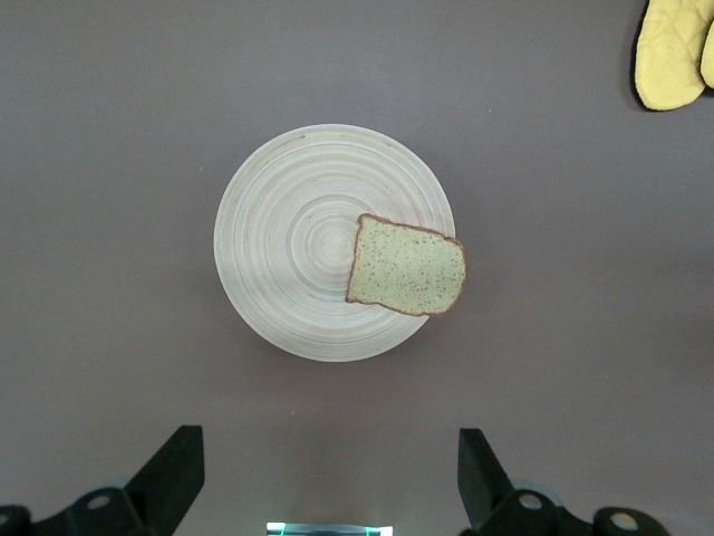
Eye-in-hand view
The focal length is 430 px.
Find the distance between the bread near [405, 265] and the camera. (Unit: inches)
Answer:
About 21.2 inches
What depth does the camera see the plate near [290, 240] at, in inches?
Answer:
About 22.1 inches
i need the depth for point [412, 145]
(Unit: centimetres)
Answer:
About 55.1 centimetres
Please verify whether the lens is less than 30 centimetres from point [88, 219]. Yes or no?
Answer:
No
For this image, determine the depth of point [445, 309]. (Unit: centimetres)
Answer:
About 53.6 centimetres
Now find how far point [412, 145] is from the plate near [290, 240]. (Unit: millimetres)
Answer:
About 198 millimetres
